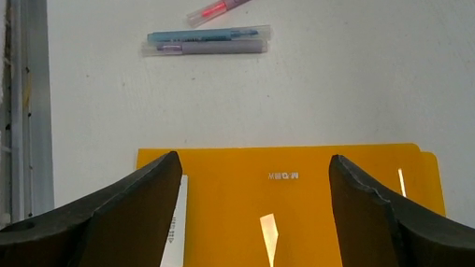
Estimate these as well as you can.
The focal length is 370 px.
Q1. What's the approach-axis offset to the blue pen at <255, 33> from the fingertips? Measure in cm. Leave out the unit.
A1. 21.0

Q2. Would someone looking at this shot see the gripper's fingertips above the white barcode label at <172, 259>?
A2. yes

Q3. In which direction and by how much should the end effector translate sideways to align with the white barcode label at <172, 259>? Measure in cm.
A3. left by 6.6

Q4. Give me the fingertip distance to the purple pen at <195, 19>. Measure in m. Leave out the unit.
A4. 0.253

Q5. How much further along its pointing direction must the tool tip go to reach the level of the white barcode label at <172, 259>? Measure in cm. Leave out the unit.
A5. 1.0

